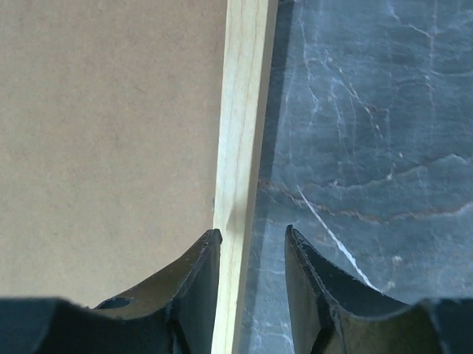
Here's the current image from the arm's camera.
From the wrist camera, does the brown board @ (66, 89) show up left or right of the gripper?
left
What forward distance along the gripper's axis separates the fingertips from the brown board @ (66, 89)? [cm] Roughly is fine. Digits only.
6
